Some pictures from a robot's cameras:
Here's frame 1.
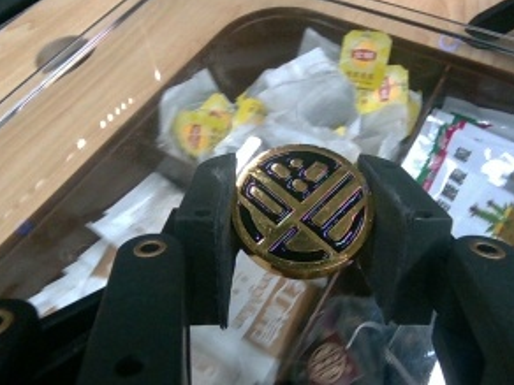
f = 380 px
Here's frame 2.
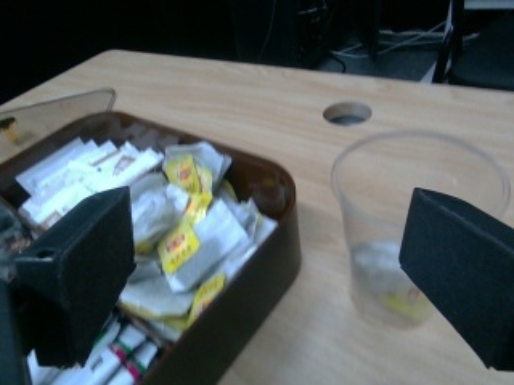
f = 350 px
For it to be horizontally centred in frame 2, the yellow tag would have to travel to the right.
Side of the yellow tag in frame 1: right.
